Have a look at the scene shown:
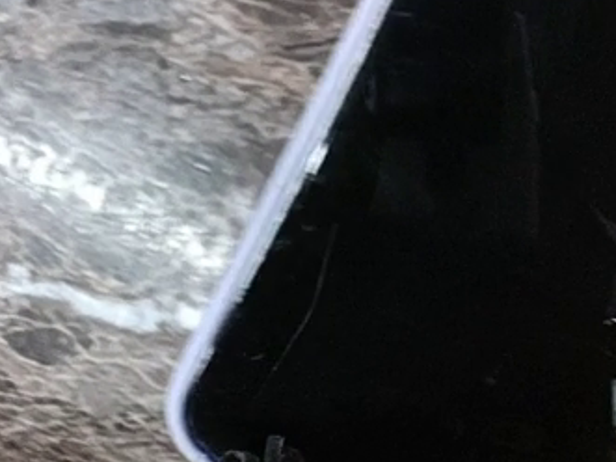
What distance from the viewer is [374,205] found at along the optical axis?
0.086 m

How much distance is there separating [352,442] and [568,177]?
51 millimetres

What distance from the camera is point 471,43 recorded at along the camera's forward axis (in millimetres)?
77

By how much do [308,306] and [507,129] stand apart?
3.7 cm

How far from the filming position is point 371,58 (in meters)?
0.078

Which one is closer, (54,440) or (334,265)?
(334,265)

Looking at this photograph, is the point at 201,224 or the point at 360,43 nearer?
the point at 360,43

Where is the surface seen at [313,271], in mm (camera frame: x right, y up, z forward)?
(1, -6, 89)

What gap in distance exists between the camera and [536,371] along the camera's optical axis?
9.1 centimetres

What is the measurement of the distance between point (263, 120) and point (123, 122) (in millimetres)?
24

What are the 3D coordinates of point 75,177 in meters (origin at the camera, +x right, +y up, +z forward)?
(-0.040, 0.009, 0.105)

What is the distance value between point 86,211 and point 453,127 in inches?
2.49

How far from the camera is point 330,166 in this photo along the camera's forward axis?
0.278ft

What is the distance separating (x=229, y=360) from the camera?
9.5 cm

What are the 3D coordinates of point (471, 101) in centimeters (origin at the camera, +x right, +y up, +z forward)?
(2.1, 1.6, 8.0)

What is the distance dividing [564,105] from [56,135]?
3.21 inches

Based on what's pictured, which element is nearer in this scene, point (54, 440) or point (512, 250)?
point (512, 250)

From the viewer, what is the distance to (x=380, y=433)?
0.097m

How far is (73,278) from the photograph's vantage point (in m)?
0.109

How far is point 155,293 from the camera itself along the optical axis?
0.108 m

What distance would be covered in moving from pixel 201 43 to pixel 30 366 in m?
0.070
